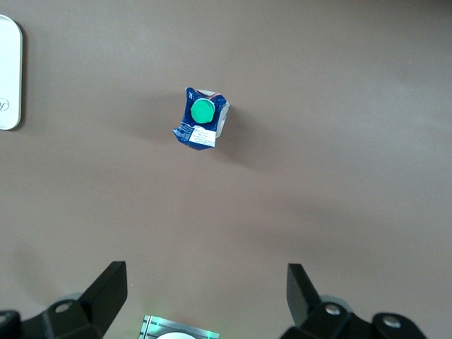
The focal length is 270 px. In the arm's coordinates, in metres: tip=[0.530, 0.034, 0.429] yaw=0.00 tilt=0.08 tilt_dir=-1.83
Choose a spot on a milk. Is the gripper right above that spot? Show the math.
Milk: at (201, 119)
Where the gripper would land: (224, 159)
Error right in the image ≈ -0.026 m
Error up in the image ≈ 0.088 m
Image right, in the arm's axes = (cos(yaw), sin(yaw)) = (cos(0.00), sin(0.00)) = (1.000, 0.000)
Image up, in the arm's axes = (-sin(yaw), cos(yaw)) = (0.000, 1.000)
Move = error right * image right + error up * image up = -0.026 * (1.000, 0.000) + 0.088 * (0.000, 1.000) = (-0.026, 0.088) m
Goal = tip + move = (0.530, 0.034) + (-0.026, 0.088) = (0.504, 0.122) m
Length of the move = sqrt((-0.026)^2 + 0.088^2) = 0.092 m
Lined up (within 0.02 m)? 0.092 >= 0.02, so no
